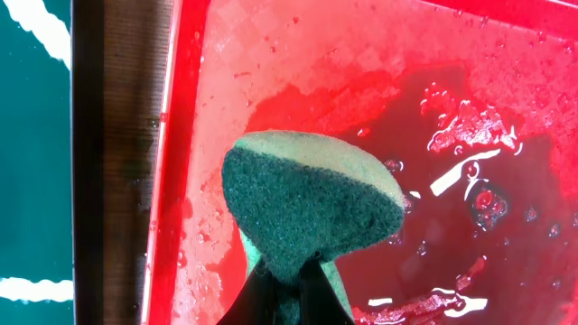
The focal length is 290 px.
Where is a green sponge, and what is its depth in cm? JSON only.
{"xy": [313, 197], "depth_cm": 8.1}
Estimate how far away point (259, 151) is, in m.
0.08
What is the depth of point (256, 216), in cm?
8.2
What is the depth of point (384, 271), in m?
0.19
